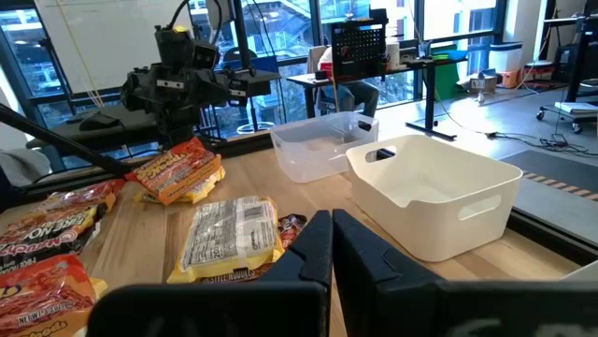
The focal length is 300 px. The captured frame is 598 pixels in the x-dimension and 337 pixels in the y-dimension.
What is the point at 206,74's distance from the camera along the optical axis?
1.804 ft

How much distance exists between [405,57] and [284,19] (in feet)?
4.968

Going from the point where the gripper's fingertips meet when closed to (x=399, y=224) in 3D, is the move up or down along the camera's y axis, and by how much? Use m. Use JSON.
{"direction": "down", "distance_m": 0.045}

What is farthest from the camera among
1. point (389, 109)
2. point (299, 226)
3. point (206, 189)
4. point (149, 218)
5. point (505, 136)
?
point (389, 109)

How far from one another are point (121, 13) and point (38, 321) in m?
2.863

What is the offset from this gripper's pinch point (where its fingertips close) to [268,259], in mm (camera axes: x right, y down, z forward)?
(-47, 71, 191)

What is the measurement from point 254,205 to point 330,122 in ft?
1.075

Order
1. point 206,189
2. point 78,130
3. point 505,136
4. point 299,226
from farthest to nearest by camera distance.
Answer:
point 505,136, point 78,130, point 206,189, point 299,226

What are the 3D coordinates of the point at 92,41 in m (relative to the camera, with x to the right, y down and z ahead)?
(-1.705, -1.018, 2.409)

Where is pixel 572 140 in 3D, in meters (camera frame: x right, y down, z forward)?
(2.341, -0.244, 2.638)

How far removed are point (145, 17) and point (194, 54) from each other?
245.6 centimetres

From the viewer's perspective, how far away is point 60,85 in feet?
9.790

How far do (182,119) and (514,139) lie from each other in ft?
10.253

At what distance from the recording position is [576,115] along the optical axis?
290.0 cm

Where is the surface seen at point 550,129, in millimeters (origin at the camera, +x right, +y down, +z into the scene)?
(2386, -380, 2923)

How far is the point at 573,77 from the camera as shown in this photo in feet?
10.421

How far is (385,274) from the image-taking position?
0.062 m

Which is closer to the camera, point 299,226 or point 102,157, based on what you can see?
point 299,226

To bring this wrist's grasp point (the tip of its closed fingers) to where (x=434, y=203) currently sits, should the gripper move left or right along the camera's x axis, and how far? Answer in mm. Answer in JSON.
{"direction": "right", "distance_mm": 114}

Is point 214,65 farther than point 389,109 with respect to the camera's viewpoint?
No

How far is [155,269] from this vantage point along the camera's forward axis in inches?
14.85

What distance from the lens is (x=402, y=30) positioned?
3.957m

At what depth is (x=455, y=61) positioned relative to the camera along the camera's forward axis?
9.368 feet

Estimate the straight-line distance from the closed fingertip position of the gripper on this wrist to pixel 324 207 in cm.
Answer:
36.5

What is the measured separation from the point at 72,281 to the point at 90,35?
2.827 meters

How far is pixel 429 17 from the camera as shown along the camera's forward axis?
4309 millimetres

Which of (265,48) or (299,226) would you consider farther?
(265,48)
